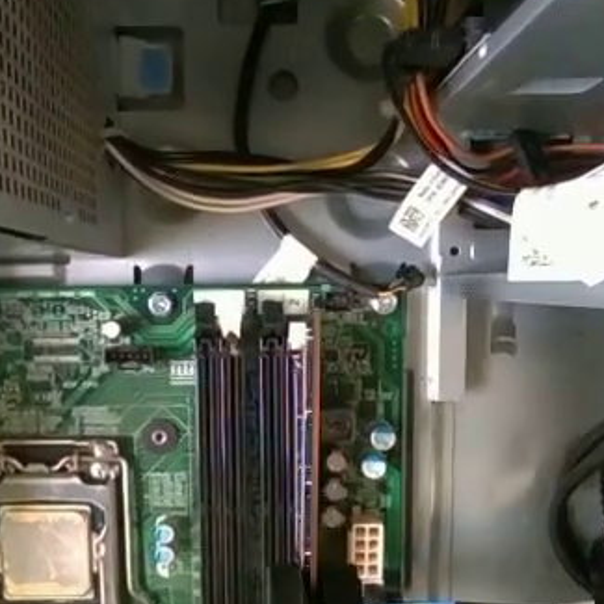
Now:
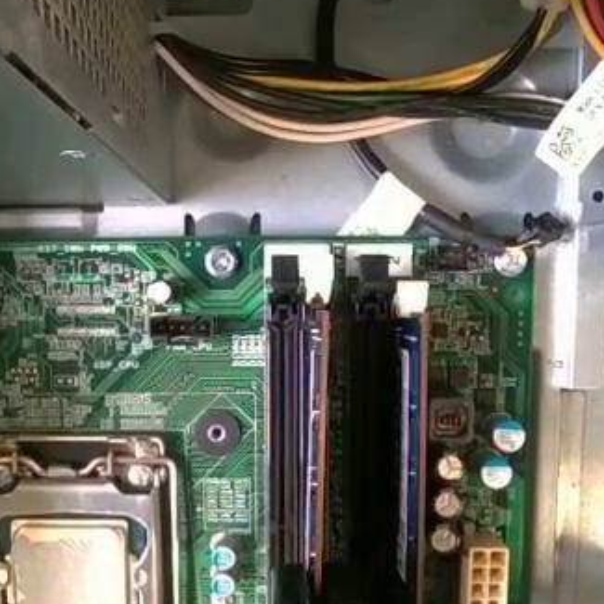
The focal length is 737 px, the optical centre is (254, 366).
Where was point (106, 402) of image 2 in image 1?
[73, 413]
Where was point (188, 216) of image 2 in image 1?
[136, 267]
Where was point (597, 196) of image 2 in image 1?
[453, 250]
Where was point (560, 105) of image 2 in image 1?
[410, 187]
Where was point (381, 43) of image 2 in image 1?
[285, 132]
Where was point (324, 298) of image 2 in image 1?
[236, 334]
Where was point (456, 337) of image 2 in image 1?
[344, 361]
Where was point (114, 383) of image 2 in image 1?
[78, 399]
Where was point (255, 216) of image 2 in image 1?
[189, 267]
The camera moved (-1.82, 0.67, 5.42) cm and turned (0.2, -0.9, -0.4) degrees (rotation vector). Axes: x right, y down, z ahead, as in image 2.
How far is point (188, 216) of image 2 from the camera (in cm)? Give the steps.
Same point in image 1: (136, 267)
Lens distortion: small
With the camera's turn undone = (136, 267) rotated by (-0.2, 0.9, 0.4) degrees = (149, 269)
Parallax in y = 269 - 216 = 53 px
Pixels from centre = 269 - 366 = -97 px
Depth = (focal length * move down - pixels from centre * move ahead) / parallax = (737 * 0.67 - (-97) * 5.42) / 53 = (493.79 - (-525.74)) / 53 = 1019.53 / 53 = 19.2 cm
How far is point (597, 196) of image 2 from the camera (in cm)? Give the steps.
Same point in image 1: (453, 250)
Lens distortion: small
With the camera's turn undone = (453, 250) rotated by (-0.2, 0.9, 0.4) degrees = (466, 254)
Parallax in x = 466 - 597 = -131 px
Pixels from centre = 466 - 254 = 212 px
Depth = (focal length * move right - pixels from centre * move ahead) / parallax = (737 * (-1.82) - 212 * 5.42) / (-131) = (-1341.34 - 1149.04) / (-131) = -2490.38 / (-131) = 19.0 cm
